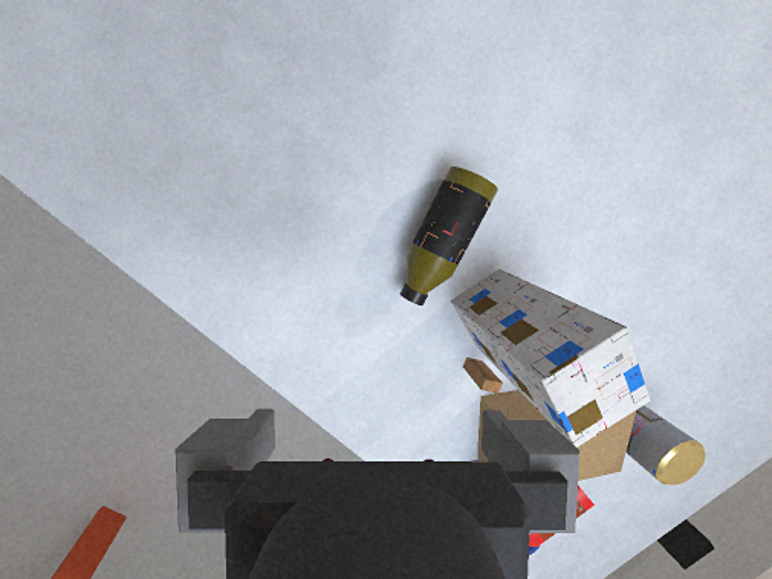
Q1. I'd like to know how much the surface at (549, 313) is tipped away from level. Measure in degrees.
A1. 90 degrees

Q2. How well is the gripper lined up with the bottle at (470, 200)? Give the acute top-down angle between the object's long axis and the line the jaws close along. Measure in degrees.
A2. 65 degrees

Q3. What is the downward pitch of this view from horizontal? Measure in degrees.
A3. 69 degrees

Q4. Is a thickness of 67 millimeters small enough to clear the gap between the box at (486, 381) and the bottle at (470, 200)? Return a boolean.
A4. true

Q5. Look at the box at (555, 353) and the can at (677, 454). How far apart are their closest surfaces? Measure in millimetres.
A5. 229 millimeters

